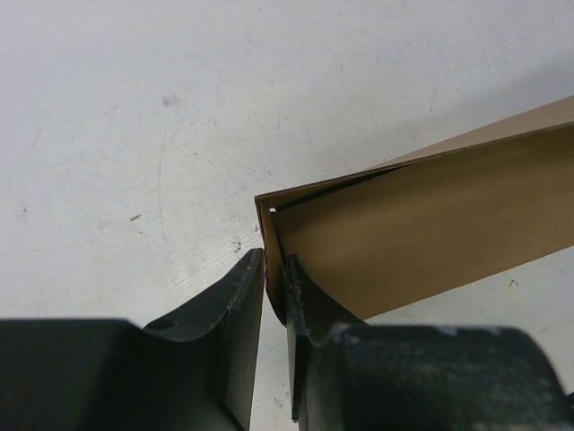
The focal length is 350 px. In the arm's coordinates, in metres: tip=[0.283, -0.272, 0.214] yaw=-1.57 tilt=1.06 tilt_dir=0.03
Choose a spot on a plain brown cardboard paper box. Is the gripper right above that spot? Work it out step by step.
Plain brown cardboard paper box: pixel (477, 204)
Where the gripper would land: (293, 271)
Gap right in the image ≈ 0.095 m
Gap up in the image ≈ 0.028 m
Image right, in the arm's axes = (cos(yaw), sin(yaw)) = (cos(-1.57), sin(-1.57)) = (0.001, -1.000)
Image up, in the arm's axes = (-sin(yaw), cos(yaw)) = (1.000, 0.001)
Move = gap right * image right + gap up * image up = 0.095 * (0.001, -1.000) + 0.028 * (1.000, 0.001) = (0.028, -0.095) m
New position = tip + move = (0.283, -0.272) + (0.028, -0.095) = (0.311, -0.367) m
Length of the move = sqrt(0.028^2 + (-0.095)^2) = 0.099 m
Lined up (within 0.02 m)? 0.099 >= 0.02, so no
